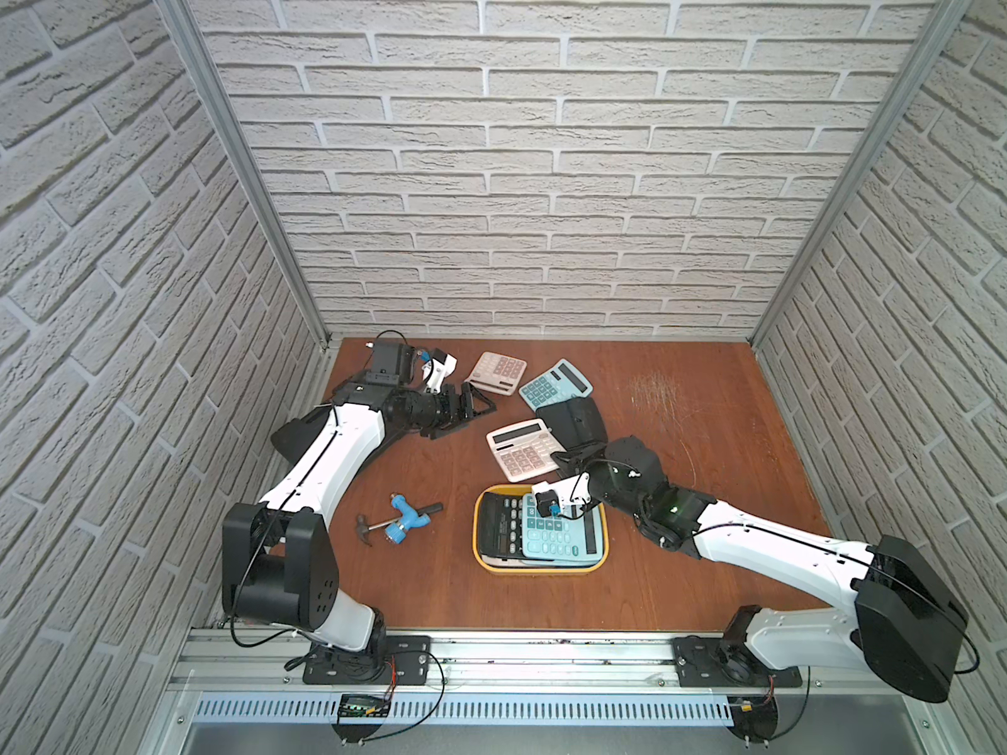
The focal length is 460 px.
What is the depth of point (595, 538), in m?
0.83
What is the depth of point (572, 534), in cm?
83.0
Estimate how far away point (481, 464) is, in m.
0.99
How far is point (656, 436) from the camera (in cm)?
104.7
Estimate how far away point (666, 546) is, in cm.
59.7
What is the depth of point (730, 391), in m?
1.13
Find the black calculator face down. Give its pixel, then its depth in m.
(581, 421), 1.014 m
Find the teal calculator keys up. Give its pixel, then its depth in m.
(562, 382), 1.104 m
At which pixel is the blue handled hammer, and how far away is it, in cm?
(396, 530), 86.2 cm
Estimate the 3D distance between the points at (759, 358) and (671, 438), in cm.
44.2
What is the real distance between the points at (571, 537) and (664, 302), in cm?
66.9
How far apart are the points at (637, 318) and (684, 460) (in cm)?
41.9
